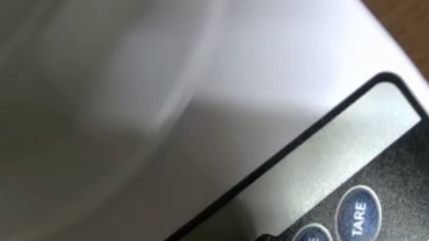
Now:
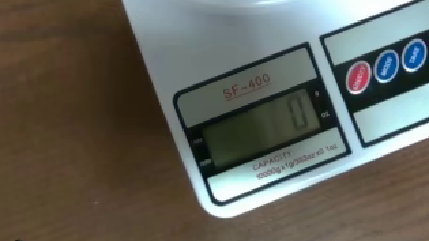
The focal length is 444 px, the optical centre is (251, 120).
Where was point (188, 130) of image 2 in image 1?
out of view
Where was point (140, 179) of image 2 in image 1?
out of view
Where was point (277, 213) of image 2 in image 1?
out of view
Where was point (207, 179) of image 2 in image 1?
out of view
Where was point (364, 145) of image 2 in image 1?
out of view
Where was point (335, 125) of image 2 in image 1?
out of view
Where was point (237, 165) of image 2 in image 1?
out of view
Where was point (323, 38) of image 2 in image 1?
out of view
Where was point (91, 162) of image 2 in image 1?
out of view
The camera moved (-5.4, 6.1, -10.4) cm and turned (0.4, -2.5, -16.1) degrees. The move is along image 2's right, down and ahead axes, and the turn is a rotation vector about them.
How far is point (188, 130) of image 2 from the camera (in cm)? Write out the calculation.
Same point in image 1: out of view, so can't triangulate
Estimated depth ≈ 20.0 cm
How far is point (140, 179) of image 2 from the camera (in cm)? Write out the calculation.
Same point in image 1: out of view, so can't triangulate
Estimated depth ≈ 21.5 cm
